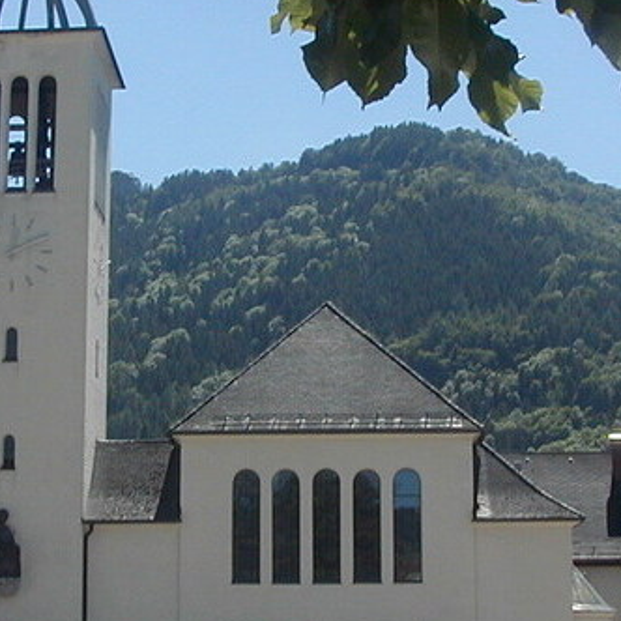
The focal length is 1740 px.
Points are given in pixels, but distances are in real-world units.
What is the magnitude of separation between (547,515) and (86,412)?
14.2 meters

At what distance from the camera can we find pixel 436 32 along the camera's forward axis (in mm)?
3700

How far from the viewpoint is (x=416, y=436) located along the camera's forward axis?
51.9 meters

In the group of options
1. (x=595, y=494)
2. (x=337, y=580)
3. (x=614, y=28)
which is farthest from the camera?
(x=595, y=494)

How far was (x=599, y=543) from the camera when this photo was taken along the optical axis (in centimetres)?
6535

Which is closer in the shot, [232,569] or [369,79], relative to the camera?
[369,79]

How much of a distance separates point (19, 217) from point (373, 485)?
13.5 metres

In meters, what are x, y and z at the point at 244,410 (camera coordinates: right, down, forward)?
(-2.03, 3.06, 53.06)

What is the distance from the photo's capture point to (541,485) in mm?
69214

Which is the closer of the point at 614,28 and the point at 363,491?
the point at 614,28

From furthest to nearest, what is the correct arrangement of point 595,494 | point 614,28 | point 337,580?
point 595,494, point 337,580, point 614,28

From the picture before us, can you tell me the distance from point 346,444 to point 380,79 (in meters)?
48.3

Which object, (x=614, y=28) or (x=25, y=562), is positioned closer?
(x=614, y=28)

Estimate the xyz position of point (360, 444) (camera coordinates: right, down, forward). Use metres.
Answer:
(1.48, 4.00, 51.95)

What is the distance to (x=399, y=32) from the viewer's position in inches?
148

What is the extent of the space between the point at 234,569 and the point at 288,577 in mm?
1695

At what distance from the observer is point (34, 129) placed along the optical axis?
5394 cm

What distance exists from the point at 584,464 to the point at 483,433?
18552 millimetres

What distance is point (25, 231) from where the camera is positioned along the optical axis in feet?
175

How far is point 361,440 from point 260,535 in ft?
13.6

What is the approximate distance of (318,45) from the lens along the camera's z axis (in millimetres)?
3890

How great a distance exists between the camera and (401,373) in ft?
179

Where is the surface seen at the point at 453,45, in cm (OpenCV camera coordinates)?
(31, -57, 371)
